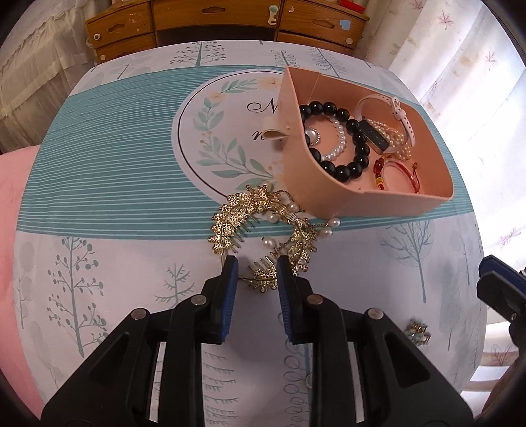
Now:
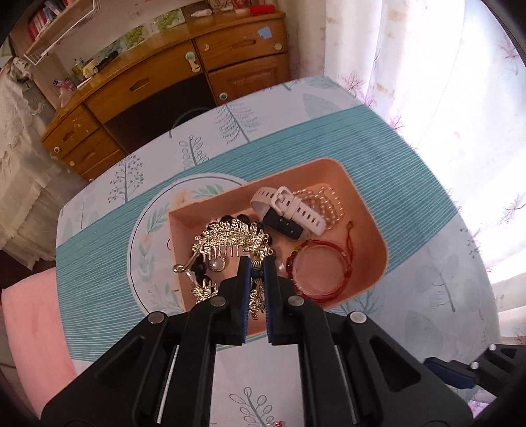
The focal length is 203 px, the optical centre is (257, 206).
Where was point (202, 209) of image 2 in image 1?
[317, 82]
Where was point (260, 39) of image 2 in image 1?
[338, 27]
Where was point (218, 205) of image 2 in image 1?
[330, 89]
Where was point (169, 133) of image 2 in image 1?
[260, 41]
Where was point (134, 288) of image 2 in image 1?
[178, 135]
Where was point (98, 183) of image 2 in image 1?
[158, 51]
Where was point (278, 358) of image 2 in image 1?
[356, 262]
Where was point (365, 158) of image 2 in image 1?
hidden
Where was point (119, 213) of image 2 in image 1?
[183, 72]
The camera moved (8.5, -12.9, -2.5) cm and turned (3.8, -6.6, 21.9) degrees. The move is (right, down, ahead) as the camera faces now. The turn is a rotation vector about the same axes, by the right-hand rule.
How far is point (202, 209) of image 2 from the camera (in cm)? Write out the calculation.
Match in image 1: (317, 82)
Lens distortion: too large to triangulate
Depth by eye ~ 19.6 cm
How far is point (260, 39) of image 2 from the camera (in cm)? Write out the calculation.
Match in image 1: (338, 27)
Lens distortion: too large to triangulate
Depth by eye ~ 55.9 cm
